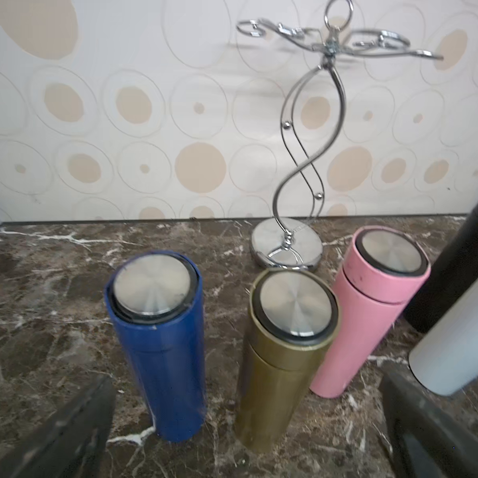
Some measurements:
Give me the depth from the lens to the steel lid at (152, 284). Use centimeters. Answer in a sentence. The depth is 17.7cm.
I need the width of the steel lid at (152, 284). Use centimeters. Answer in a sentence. My estimate is 5.1cm.
